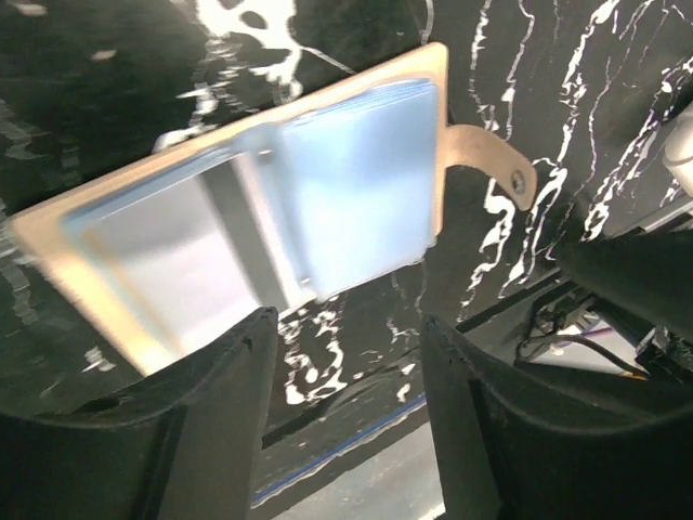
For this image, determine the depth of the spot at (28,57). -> 11.9 centimeters
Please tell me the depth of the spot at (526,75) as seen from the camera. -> 21.2 centimeters
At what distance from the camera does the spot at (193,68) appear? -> 14.0 centimeters
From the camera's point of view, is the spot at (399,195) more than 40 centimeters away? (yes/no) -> no
